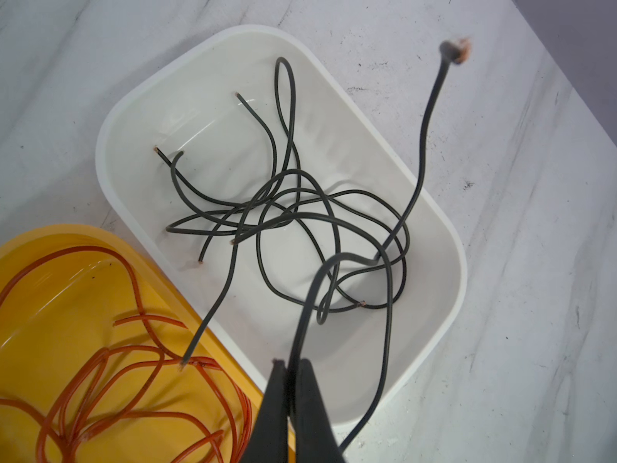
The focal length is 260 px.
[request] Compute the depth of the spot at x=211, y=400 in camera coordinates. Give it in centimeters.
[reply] 20.2
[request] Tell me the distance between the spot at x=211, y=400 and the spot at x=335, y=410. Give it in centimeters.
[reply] 10.0
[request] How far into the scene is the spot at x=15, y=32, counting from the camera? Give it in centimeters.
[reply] 20.3
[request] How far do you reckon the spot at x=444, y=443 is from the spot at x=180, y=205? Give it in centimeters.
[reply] 30.0
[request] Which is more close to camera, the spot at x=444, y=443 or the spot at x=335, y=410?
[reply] spot at x=335, y=410
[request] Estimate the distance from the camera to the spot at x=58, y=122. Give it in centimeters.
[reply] 20.3
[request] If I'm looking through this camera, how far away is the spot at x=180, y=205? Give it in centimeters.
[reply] 20.9
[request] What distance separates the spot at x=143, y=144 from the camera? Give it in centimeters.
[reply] 18.1
